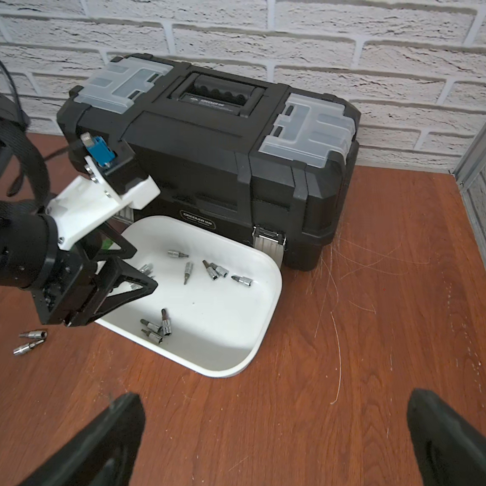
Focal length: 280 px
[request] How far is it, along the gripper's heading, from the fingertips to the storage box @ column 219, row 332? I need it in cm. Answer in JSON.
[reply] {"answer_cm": 24.1}
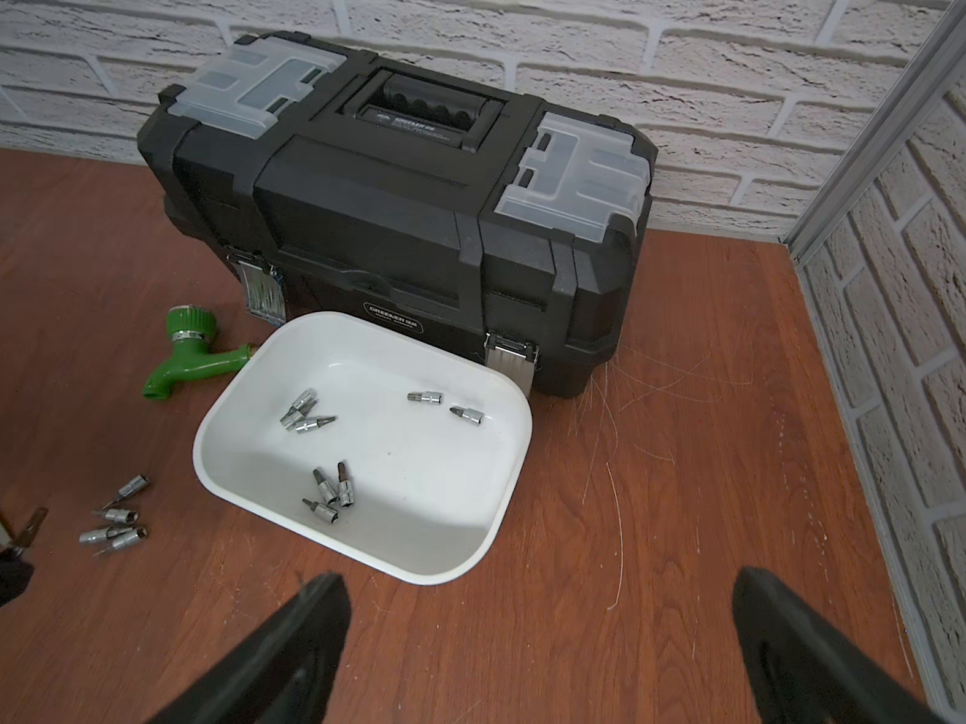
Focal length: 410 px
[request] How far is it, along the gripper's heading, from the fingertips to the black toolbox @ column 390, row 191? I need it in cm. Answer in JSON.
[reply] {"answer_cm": 25.5}
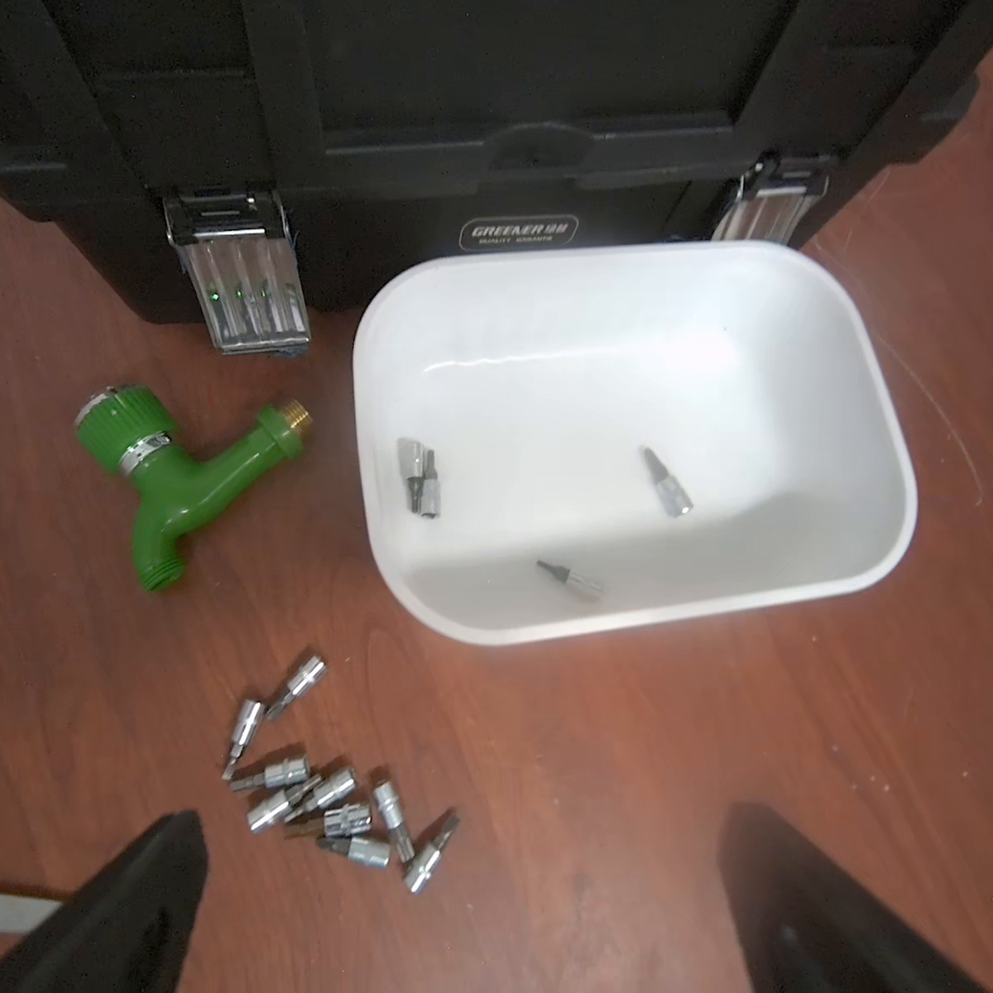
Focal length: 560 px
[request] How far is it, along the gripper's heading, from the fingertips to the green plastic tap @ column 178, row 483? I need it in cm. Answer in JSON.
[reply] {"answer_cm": 17.6}
